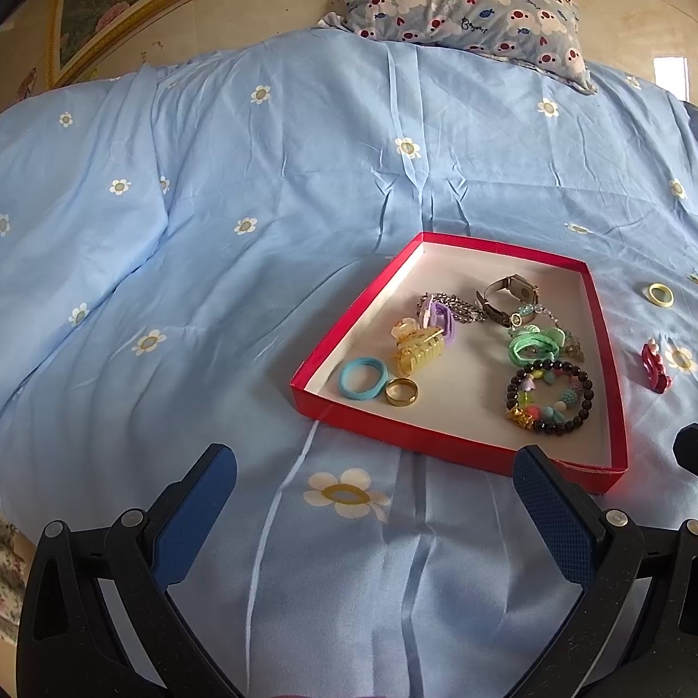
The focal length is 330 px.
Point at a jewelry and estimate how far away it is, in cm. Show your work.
Position in the image: (370, 362)
Endpoints: (339, 378), (388, 378)
Apparent span = 388 - 339 = 49 px
Actual span ≈ 3.6 cm
Depth = focal length * actual span / apparent span = 330 * 3.6 / 49 = 24.2 cm
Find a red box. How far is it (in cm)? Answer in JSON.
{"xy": [442, 255], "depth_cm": 39.8}
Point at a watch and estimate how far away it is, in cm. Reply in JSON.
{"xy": [516, 284], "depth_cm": 30.8}
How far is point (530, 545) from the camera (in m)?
0.136
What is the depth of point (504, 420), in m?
0.205
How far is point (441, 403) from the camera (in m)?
0.221
